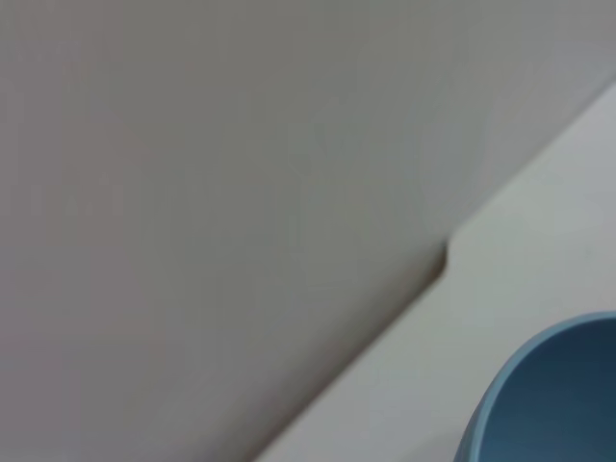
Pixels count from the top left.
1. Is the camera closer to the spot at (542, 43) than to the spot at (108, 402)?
No.
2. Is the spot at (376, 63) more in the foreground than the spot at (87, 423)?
No.
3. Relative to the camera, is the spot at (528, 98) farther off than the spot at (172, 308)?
Yes.
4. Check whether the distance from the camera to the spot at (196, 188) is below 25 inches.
Yes.
